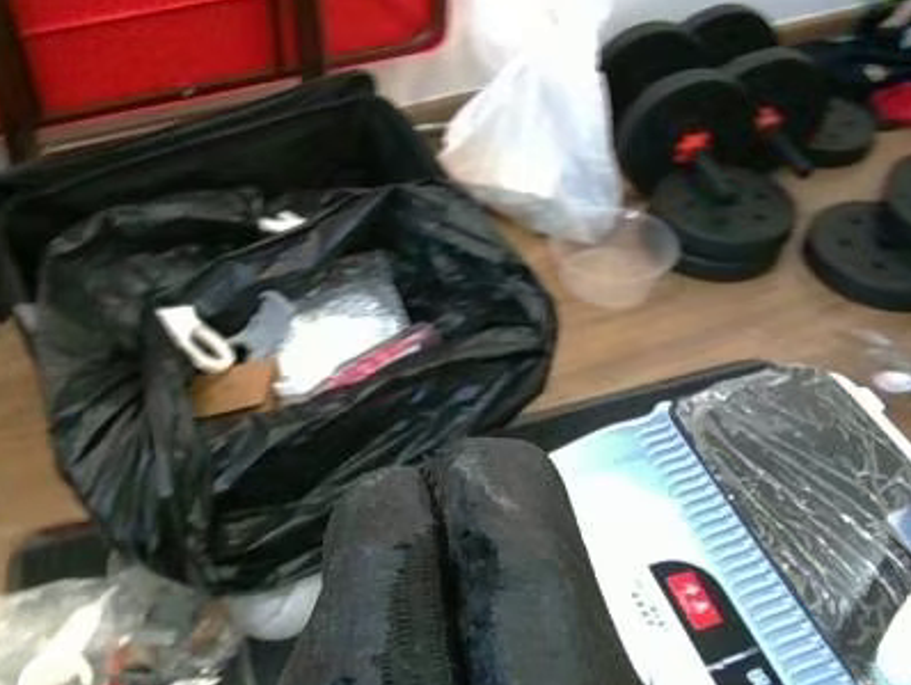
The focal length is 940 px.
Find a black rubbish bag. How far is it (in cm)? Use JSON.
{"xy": [220, 500], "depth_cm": 83.8}
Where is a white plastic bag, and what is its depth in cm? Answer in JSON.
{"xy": [525, 145], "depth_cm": 131.9}
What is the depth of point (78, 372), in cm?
83.4
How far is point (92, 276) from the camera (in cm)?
96.7
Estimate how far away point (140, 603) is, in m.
0.89
